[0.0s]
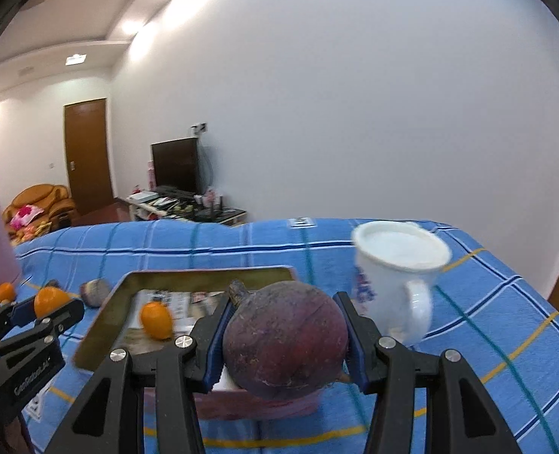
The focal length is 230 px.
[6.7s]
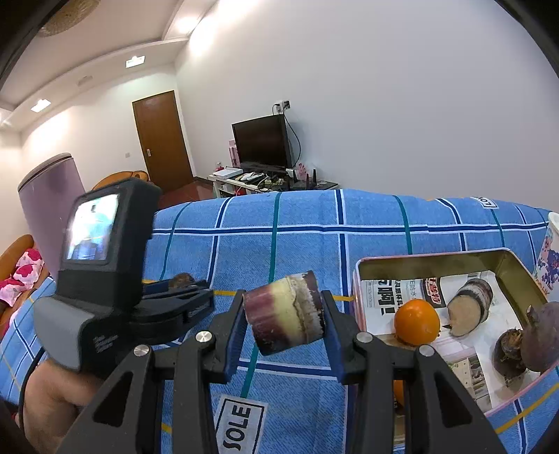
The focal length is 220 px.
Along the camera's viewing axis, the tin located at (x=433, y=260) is 0.170 m out.
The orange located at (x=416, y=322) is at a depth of 0.129 m.
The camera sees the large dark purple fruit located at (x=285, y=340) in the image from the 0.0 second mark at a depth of 0.070 m.
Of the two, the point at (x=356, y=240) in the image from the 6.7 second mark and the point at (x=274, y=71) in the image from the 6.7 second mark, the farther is the point at (x=274, y=71) in the image from the 6.7 second mark.
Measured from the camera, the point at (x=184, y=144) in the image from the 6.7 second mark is 3.775 m away.
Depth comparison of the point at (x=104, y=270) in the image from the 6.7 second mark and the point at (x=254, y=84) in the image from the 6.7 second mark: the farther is the point at (x=254, y=84) in the image from the 6.7 second mark.
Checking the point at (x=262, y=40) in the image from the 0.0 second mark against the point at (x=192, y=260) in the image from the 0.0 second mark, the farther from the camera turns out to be the point at (x=262, y=40) in the image from the 0.0 second mark.
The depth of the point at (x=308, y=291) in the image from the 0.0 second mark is 0.083 m.
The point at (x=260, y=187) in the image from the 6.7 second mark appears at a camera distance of 1.596 m.
